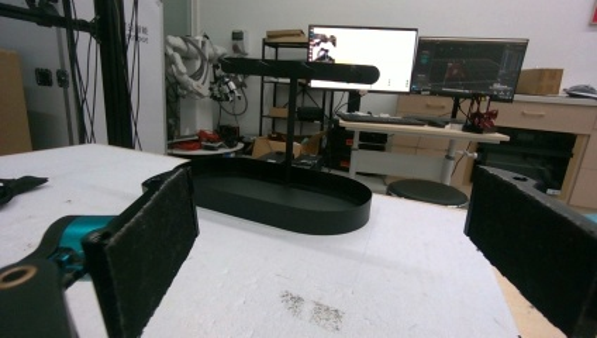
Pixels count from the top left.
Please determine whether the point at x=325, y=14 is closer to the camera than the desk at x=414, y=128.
no
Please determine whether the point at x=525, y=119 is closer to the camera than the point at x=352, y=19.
yes
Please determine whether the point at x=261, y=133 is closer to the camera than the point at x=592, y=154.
no
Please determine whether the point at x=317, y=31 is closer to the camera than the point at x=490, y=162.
yes
